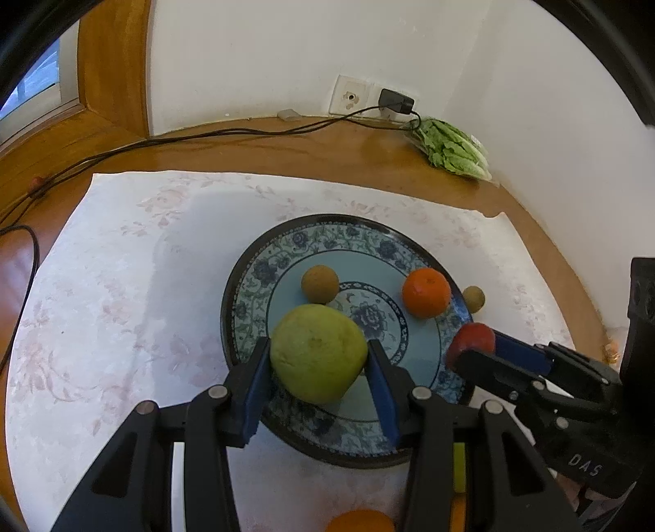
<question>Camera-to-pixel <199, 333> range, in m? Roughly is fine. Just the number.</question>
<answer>0.13</answer>
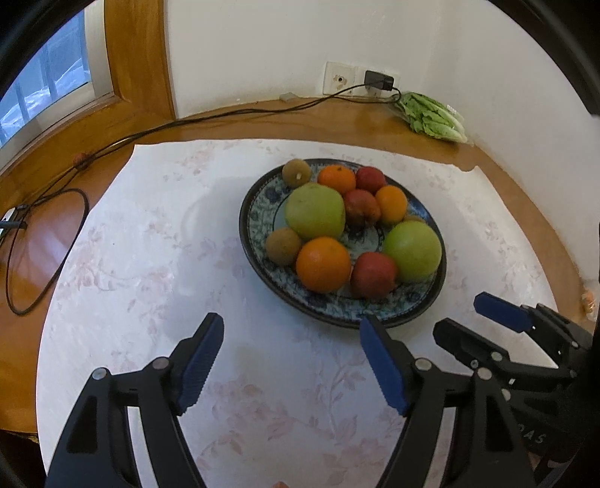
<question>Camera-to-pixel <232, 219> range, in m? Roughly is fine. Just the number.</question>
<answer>0.19</answer>
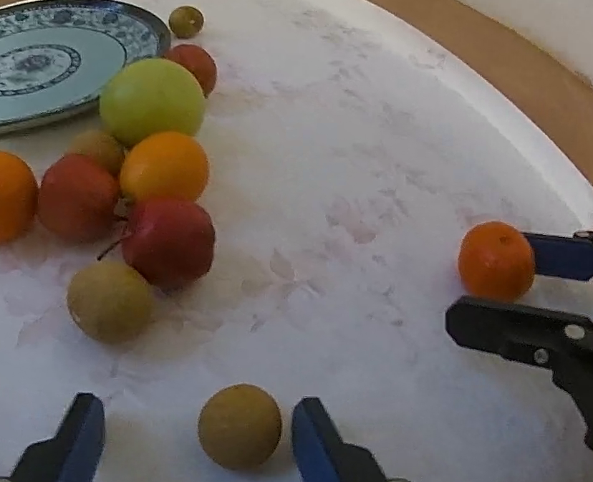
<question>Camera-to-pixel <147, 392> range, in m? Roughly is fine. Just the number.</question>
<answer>0.12</answer>
